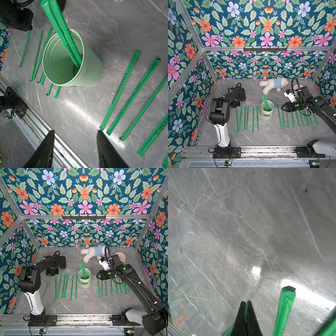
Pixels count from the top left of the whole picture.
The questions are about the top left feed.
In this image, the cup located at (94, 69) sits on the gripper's right.
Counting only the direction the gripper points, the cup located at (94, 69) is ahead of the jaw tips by 0.146 metres.
